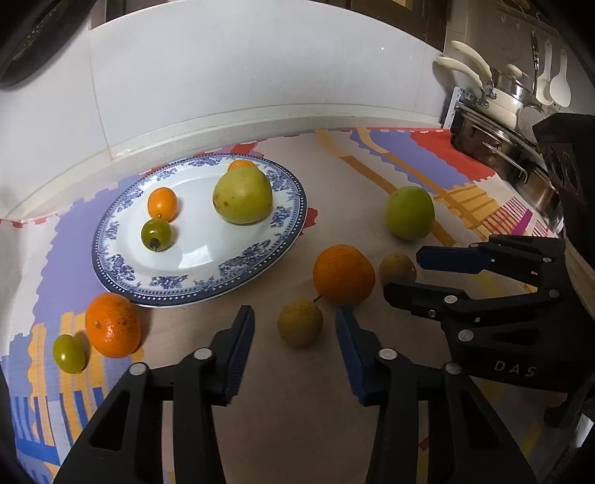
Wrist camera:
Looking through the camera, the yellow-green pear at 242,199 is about 169 millimeters away.
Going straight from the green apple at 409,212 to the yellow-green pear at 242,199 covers 135 millimeters.
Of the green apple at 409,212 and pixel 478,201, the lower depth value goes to the green apple at 409,212.
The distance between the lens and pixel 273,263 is 171 millimeters.
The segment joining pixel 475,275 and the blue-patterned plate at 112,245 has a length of 349 millimeters.
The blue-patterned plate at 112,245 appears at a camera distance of 163 millimeters.
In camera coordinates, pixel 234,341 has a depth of 85 millimeters.
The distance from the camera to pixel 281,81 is 265 millimeters.
